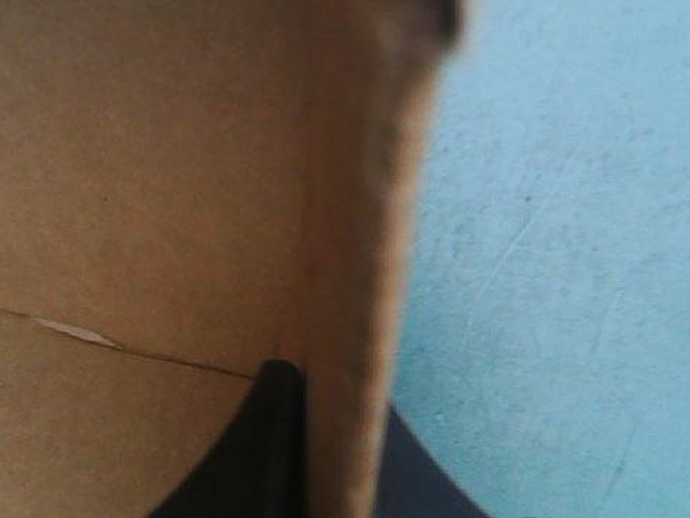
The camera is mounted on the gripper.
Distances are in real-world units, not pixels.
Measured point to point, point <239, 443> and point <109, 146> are 10.4 cm apart.
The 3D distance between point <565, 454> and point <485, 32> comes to 16.3 cm.
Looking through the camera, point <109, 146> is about 17.2 cm away.
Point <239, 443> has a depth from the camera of 9.2 cm.
